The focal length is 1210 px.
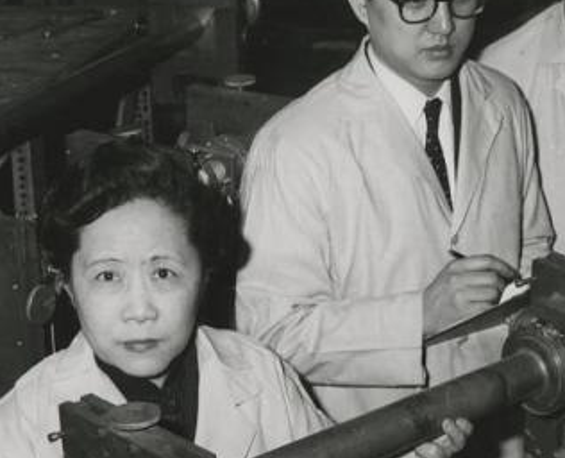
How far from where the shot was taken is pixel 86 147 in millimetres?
2785

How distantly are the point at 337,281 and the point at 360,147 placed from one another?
0.79 ft

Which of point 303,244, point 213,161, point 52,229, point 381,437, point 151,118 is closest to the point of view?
point 381,437

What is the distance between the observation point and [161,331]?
5.46 feet

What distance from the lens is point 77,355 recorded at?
5.51ft

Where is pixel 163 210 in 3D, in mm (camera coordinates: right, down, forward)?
(-166, -26, 1711)

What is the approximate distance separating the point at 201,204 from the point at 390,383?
0.51m

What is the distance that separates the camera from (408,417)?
137 centimetres

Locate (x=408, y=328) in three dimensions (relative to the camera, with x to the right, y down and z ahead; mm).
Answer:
(207, 163, 1978)

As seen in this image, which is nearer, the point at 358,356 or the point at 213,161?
the point at 358,356

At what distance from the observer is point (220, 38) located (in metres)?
3.29

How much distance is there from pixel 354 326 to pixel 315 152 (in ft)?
1.01

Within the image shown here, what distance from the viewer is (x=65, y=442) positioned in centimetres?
125

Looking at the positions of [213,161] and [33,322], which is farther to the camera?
[213,161]

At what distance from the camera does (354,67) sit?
2.16 m

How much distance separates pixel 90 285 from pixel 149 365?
14 cm

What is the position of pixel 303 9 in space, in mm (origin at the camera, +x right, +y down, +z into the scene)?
(145, -1517, 8468)

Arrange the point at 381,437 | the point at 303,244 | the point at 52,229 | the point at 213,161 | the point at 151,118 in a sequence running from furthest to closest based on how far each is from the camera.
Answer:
the point at 151,118
the point at 213,161
the point at 303,244
the point at 52,229
the point at 381,437

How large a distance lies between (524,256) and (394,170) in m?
0.41

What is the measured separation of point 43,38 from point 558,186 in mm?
2312

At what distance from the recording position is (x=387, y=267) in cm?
214

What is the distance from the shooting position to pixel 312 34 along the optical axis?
24.9 feet

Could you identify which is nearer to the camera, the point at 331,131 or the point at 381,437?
the point at 381,437
